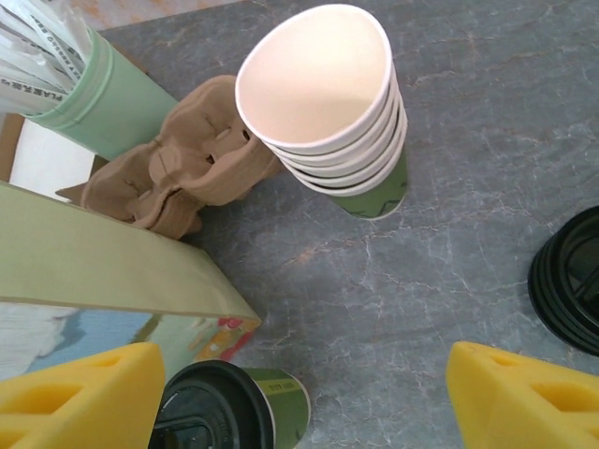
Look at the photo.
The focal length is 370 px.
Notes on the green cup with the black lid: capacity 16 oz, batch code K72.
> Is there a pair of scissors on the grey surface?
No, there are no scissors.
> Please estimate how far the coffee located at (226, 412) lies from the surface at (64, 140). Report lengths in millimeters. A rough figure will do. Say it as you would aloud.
Four hundred sixty-three millimetres.
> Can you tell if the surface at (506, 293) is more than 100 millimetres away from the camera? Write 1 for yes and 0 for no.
1
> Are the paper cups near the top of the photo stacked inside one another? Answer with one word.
Yes
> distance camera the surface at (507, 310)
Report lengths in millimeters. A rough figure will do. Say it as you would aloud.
Two hundred seventy-nine millimetres.
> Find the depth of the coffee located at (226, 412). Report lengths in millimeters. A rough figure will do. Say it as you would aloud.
Two hundred ten millimetres.
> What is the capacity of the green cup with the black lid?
16 oz
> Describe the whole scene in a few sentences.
A dark grey surface with pale veins holds a stack of paper cups, a brown molded cup carrier, a stack of black lids and a green cup with a black lid. A light green container full of wrapped white sticks or straws stands in the upper left, with a pale green-edged panel below it. Two yellow gripper fingers show at the bottom corners.
